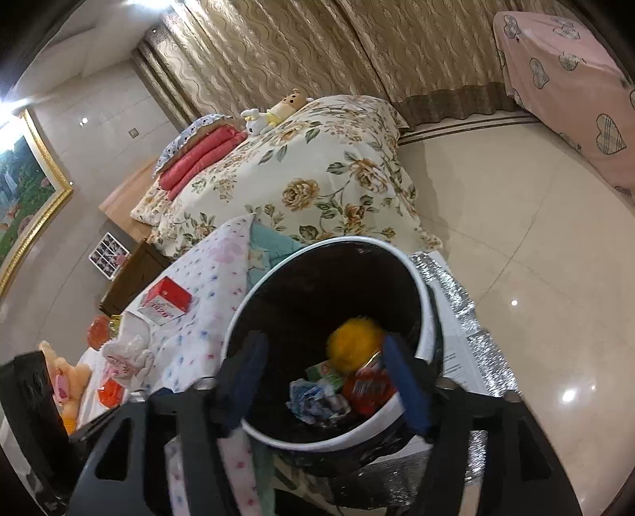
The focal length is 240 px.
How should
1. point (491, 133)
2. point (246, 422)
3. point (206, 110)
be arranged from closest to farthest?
point (246, 422)
point (491, 133)
point (206, 110)

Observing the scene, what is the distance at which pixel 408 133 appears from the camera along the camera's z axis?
4.772 ft

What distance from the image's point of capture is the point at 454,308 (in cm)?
39.7

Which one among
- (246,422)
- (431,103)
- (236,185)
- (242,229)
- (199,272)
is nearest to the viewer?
(246,422)

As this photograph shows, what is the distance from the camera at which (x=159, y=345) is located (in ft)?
0.87

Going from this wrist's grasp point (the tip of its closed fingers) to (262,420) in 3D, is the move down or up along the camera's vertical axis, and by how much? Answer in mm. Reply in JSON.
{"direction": "down", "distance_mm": 95}

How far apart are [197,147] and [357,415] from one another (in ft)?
4.88

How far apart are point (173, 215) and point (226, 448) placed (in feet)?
4.45

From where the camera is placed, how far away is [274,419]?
20.4 centimetres

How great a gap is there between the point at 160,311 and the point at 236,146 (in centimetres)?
123.6

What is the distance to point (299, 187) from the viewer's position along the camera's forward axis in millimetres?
815

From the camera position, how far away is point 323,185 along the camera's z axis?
0.78 metres

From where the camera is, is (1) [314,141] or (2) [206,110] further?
(2) [206,110]

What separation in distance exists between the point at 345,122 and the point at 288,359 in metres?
0.79

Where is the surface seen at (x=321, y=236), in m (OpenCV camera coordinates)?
(-0.006, -0.139, 0.946)

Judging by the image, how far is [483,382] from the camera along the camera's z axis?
0.919ft

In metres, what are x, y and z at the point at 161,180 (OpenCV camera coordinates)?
(-1.005, -0.574, 1.201)

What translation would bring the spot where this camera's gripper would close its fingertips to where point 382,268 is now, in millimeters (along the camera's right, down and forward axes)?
(57, -40, 106)

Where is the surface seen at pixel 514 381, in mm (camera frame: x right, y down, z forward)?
(291, 166, 258)

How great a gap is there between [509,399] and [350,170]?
29.55 inches

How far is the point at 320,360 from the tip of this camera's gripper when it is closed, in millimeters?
191

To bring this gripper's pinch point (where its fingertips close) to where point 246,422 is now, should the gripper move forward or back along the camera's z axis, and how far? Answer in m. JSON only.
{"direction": "forward", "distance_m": 0.031}

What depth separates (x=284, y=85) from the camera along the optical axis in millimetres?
1458

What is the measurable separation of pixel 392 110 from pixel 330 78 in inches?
22.12

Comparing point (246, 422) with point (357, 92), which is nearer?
point (246, 422)

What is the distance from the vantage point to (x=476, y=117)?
4.100 feet

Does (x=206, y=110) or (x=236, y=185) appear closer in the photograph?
(x=236, y=185)
